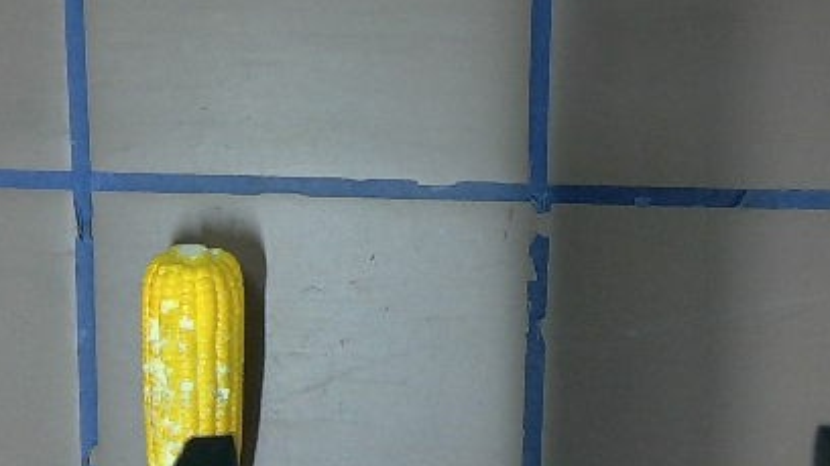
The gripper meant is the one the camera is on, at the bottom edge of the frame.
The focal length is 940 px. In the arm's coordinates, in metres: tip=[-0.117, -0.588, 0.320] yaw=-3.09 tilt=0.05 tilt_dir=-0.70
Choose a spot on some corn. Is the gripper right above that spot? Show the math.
Corn: at (192, 294)
Going straight down, the gripper lands at: (496, 176)
Offset right in the image: about -0.147 m
Offset up in the image: about -0.048 m
Image right, in the arm's axes = (cos(yaw), sin(yaw)) = (cos(-3.09), sin(-3.09)) = (-0.999, -0.052)
Image up, in the arm's axes = (-sin(yaw), cos(yaw)) = (0.052, -0.999)
Move = offset right * image right + offset up * image up = -0.147 * (-0.999, -0.052) + (-0.048) * (0.052, -0.999) = (0.144, 0.056) m
New position = tip + move = (-0.117, -0.588) + (0.144, 0.056) = (0.027, -0.532) m
Distance to move = sqrt(0.144^2 + 0.056^2) = 0.155 m
Lined up (within 0.02 m)? 0.155 >= 0.02, so no
